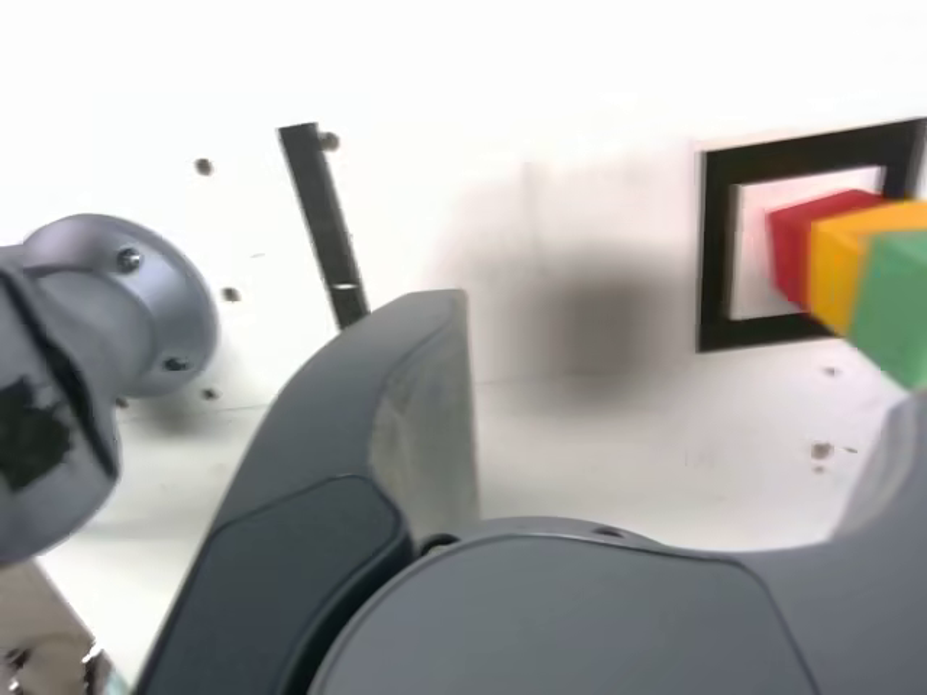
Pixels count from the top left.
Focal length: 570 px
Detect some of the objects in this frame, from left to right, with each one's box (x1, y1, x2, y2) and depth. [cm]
- red cube: [766, 190, 884, 310]; 24.7 cm
- green cube: [849, 230, 927, 389]; 19.6 cm

